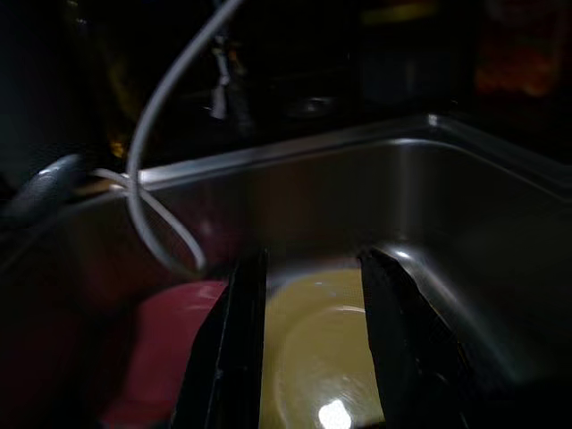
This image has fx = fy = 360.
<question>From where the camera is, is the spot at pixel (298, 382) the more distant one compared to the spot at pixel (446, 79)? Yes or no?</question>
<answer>No.</answer>
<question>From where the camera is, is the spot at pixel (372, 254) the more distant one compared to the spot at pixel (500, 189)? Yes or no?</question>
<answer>No.</answer>
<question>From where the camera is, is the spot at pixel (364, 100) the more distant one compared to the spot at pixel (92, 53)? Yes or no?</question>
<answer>Yes.</answer>
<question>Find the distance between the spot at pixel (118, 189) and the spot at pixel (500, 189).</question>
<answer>Roughly 43.6 centimeters.</answer>
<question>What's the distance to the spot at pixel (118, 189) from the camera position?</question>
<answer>It's roughly 45.4 centimeters from the lens.</answer>
